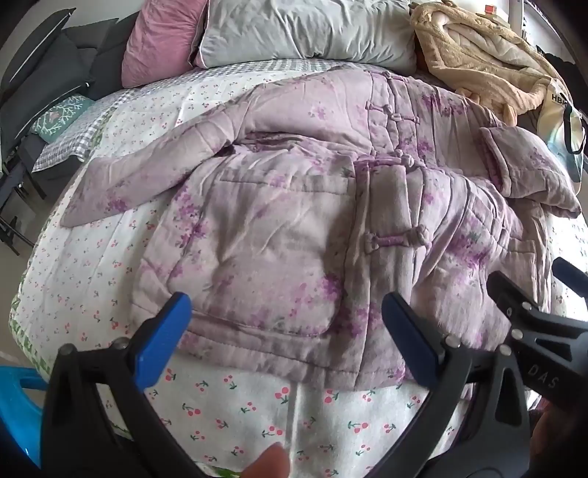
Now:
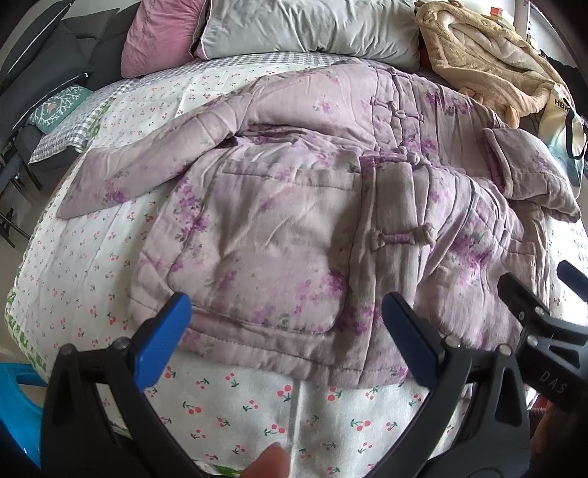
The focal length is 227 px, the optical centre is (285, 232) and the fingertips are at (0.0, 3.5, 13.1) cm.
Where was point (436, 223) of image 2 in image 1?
[430, 224]
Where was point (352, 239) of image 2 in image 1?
[347, 242]
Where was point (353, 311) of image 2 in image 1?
[348, 313]
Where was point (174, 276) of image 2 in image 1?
[174, 282]
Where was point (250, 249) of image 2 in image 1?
[247, 254]
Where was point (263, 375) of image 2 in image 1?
[261, 377]
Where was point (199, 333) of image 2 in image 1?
[198, 336]
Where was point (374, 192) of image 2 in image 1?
[368, 196]
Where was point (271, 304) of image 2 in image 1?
[266, 307]
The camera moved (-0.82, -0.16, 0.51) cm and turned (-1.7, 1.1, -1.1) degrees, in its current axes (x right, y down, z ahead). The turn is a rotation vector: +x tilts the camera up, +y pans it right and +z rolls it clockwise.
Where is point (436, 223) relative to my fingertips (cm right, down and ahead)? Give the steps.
Match in image 1: (430, 224)
Lens distortion: too large to triangulate
Depth by eye ≈ 18.6 cm
Right of the camera ≈ 14.8 cm
Down from the camera ≈ -0.9 cm
Offset = (right, down, depth) - fingertips = (14.8, -0.9, 18.6) - (0.0, 3.5, 13.1) = (14.8, -4.4, 5.5) cm
Between the fingers? no
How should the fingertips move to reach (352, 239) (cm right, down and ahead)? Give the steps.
Match in image 1: (347, 242)
Lens distortion: small
Without the rotation = (347, 242) rotated by (1.7, -1.1, 1.1) degrees = (342, 236)
Shift in x = 342 - 352 = -10 px
Pixels from centre = 342 - 285 = 57 px
Depth = (focal length × move right - pixels from centre × move ahead) / shift = (227 × (-0.82) - 57 × 0.51) / (-10) = (-186.14 - 29.07) / (-10) = -215.21 / (-10) = 21.5 cm
Right of the camera ≈ 6.6 cm
Down from the camera ≈ 0.7 cm
Offset = (right, down, depth) - fingertips = (6.6, 0.7, 21.5) - (0.0, 3.5, 13.1) = (6.6, -2.8, 8.4) cm
Between the fingers? no
